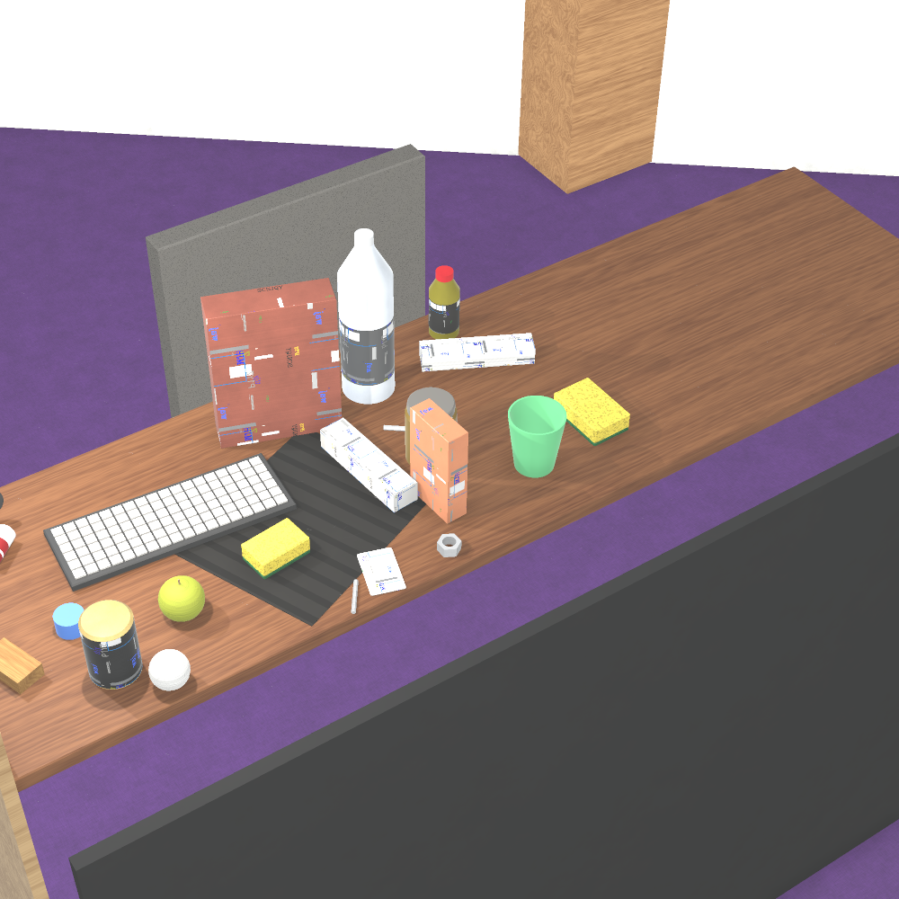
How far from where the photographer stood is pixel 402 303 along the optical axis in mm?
4083

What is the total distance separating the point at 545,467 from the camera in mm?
2538

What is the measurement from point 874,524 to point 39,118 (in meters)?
3.386

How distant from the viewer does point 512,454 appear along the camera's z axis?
255.5cm

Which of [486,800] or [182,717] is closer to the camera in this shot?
[486,800]

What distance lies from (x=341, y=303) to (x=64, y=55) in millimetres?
2609

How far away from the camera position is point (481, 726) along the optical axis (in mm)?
2065

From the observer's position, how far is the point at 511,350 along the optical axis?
2728mm

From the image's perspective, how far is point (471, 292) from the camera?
441.3cm

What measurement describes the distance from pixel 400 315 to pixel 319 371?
1.586 meters

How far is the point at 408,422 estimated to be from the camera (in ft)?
8.216

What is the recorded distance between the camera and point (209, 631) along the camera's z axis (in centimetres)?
231.8

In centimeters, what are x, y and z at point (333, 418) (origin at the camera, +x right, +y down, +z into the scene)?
(-18.7, -5.0, 261.2)

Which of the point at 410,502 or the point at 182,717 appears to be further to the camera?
the point at 182,717

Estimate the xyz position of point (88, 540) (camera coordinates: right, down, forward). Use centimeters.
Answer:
(-53.8, 13.6, 241.9)

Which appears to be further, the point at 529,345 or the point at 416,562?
the point at 529,345

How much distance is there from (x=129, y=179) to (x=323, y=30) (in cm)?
72.1
